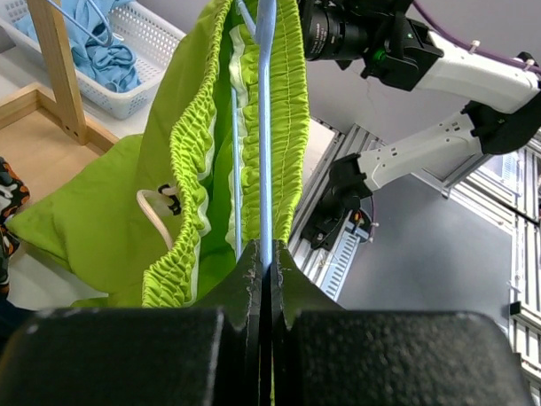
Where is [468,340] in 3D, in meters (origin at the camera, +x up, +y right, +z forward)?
(-0.013, 0.019, 0.032)

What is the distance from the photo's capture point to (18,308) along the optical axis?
0.485 meters

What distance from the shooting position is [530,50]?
0.670 metres

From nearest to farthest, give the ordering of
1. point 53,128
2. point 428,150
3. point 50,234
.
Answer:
1. point 50,234
2. point 428,150
3. point 53,128

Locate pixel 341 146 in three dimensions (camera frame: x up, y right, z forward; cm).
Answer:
(14.6, 18.2, 89.5)

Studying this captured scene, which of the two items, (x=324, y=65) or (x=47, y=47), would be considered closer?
(x=47, y=47)

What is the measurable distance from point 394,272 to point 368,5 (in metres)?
0.532

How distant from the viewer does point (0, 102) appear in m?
0.620

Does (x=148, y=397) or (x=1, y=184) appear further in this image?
(x=1, y=184)

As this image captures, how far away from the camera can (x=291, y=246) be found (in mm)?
689

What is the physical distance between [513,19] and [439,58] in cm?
37.9

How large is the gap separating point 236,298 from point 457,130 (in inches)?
23.42

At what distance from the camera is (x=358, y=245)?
0.737 m

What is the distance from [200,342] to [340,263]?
691mm

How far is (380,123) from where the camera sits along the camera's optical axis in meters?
0.919

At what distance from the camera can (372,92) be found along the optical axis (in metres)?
0.869

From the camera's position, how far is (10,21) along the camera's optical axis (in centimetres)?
70.6

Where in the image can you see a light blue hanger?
(266, 121)
